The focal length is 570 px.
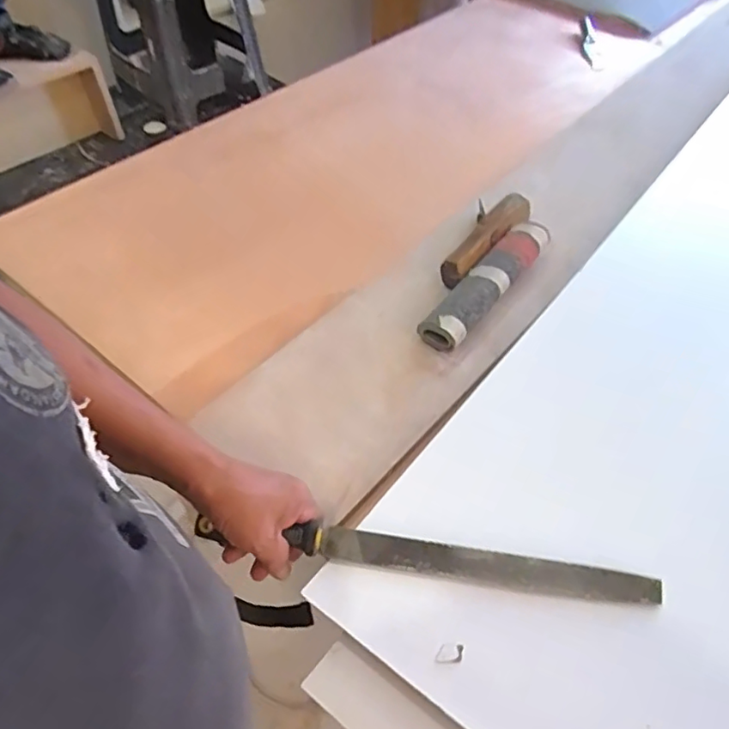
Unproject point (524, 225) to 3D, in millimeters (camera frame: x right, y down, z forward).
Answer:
(227, -195, 814)

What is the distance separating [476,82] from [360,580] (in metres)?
1.079

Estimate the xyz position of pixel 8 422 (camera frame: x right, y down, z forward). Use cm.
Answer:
(-12.8, 2.1, 21.3)

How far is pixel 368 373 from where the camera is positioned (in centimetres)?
70.0

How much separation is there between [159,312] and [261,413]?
0.453 m

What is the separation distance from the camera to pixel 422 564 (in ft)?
1.644

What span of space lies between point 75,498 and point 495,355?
55.1cm

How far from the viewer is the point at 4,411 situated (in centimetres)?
21.3

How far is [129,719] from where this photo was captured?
0.234m

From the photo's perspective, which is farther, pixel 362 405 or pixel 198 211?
pixel 198 211

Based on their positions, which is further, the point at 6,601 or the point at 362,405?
the point at 362,405

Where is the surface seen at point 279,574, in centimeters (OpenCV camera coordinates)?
(-7.6, 19.0, 51.2)

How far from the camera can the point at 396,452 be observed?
2.038ft

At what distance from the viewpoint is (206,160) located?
1097 millimetres

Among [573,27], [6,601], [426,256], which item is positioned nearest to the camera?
[6,601]

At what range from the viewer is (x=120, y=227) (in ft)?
3.317

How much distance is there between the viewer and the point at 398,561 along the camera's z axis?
50.5 cm

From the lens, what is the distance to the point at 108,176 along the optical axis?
1.008m

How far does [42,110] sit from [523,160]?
1.339 metres

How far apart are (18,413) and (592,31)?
157.4 centimetres

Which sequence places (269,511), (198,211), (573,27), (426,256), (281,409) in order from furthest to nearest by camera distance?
1. (573,27)
2. (198,211)
3. (426,256)
4. (281,409)
5. (269,511)

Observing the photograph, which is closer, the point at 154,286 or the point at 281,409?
the point at 281,409

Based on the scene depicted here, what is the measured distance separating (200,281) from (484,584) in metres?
0.786
